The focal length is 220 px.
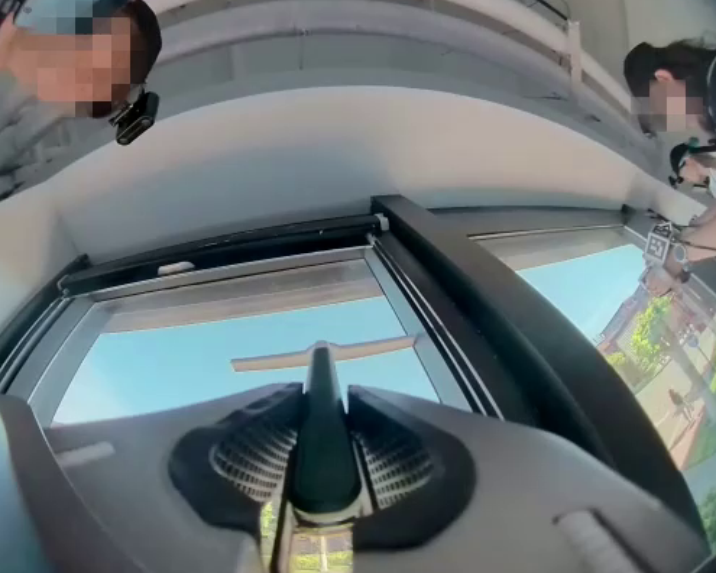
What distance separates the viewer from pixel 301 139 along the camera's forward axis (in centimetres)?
37.1

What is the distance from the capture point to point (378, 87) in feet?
1.134

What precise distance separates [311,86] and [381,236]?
1.035 feet

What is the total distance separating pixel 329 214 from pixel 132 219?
1.551 ft

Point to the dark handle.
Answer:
(321, 437)

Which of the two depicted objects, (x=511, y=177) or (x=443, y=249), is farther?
(x=511, y=177)

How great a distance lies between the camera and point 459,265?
253 millimetres

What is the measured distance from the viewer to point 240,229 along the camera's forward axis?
0.438 meters

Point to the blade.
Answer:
(365, 350)

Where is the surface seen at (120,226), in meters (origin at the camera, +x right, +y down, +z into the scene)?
(-0.556, -0.147, 0.329)

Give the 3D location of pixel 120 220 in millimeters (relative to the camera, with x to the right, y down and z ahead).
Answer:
(-547, -158, 322)

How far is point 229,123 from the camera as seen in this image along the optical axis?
0.310m

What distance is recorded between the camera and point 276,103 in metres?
0.317

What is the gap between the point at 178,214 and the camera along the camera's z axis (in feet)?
1.221

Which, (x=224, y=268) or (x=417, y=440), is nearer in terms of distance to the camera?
(x=417, y=440)

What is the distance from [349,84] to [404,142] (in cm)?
16.3

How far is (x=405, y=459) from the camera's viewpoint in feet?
0.231

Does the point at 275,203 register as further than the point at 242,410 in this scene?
Yes

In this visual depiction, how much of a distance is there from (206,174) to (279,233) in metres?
0.215
